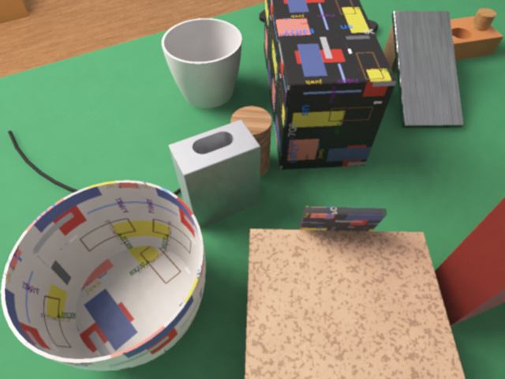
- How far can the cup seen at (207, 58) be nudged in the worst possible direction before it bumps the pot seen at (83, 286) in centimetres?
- 15.3cm
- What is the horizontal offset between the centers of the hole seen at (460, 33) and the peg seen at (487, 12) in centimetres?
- 3.2cm
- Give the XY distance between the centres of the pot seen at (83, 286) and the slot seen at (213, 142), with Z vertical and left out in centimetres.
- 11.2cm
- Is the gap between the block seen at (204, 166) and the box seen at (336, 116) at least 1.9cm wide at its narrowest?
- yes
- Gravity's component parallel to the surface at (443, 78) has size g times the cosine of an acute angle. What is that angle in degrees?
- 65 degrees
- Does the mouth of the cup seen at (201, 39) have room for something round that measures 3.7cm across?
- yes
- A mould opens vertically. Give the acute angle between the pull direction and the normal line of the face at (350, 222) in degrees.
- 78 degrees
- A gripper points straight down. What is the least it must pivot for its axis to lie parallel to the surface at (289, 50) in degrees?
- 90 degrees
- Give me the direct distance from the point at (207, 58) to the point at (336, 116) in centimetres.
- 19.9cm
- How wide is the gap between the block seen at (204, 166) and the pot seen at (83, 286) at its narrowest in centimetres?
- 1.7cm
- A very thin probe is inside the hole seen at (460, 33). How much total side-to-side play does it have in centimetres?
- 2.5cm
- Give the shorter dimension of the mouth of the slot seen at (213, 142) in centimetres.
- 1.6cm
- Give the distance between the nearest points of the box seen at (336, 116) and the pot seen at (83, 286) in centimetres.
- 11.5cm
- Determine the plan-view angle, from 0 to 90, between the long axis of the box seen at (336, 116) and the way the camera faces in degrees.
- 3 degrees
